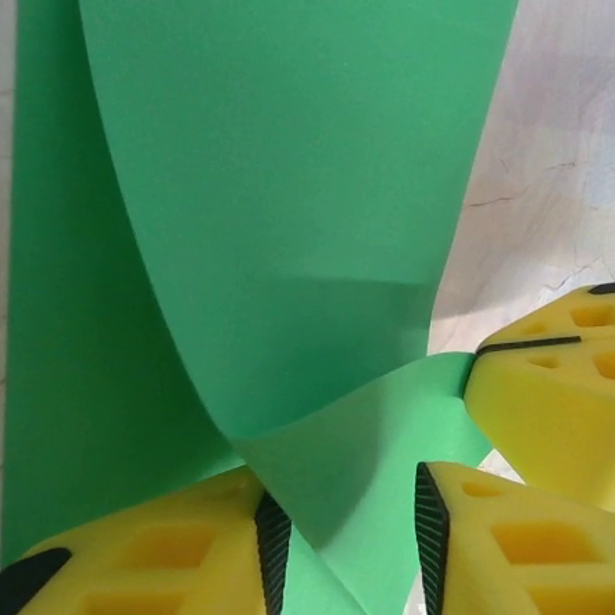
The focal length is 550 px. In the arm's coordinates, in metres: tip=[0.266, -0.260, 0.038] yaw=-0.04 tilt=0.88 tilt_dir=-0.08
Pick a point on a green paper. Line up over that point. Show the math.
Green paper: at (110, 431)
Spot straight below the gripper: (319, 468)
Gap right in the image ≈ -0.028 m
Gap up in the image ≈ 0.020 m
Image right, in the arm's axes = (cos(yaw), sin(yaw)) = (cos(-0.04), sin(-0.04)) = (0.999, -0.040)
Image up, in the arm's axes = (-sin(yaw), cos(yaw)) = (0.040, 0.999)
Move = gap right × image right + gap up × image up = -0.028 × (0.999, -0.040) + 0.020 × (0.040, 0.999) = (-0.027, 0.021) m
Target = tip + move = (0.266, -0.260) + (-0.027, 0.021) = (0.239, -0.239) m
Distance to move = √((-0.027)² + 0.021²) = 0.034 m
Lined up before moving (within 0.02 m)? 0.034 ≥ 0.02, so no
